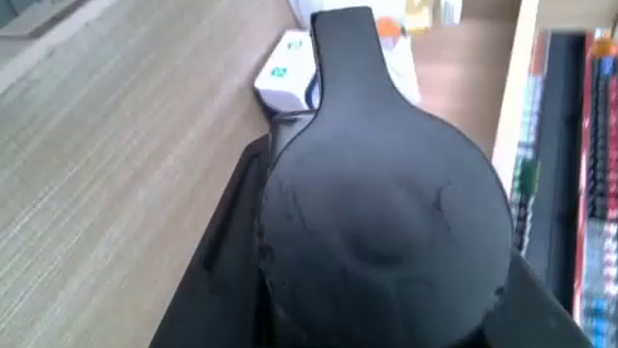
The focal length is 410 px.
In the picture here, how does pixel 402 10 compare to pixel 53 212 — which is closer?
pixel 53 212

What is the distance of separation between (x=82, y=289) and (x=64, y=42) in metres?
0.174

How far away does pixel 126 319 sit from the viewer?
34.4 centimetres

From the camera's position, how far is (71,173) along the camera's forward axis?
0.274 meters

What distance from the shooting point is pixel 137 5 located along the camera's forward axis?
29.4 cm

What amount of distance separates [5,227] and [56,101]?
0.082m

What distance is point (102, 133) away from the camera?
288 millimetres

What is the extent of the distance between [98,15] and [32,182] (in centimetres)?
11.6

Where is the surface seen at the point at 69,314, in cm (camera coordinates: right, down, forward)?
(-17.3, 10.2, 29.3)

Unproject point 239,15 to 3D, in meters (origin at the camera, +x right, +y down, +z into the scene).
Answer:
(-0.068, -0.155, 0.399)

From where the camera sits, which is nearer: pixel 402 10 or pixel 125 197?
pixel 125 197

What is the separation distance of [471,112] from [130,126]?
0.660 m

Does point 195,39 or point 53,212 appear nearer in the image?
point 53,212

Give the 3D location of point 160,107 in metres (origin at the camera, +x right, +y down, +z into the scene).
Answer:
(-0.121, -0.054, 0.332)

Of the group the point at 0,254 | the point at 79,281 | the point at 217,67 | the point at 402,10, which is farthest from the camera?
the point at 402,10

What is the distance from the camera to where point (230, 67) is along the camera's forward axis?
402mm

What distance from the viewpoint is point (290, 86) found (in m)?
0.420

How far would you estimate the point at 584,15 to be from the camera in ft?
2.931

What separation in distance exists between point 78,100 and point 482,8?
0.915 m

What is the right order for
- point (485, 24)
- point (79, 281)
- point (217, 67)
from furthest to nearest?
point (485, 24) > point (217, 67) > point (79, 281)

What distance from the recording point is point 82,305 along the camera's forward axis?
30.2cm

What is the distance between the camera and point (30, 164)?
0.248 metres
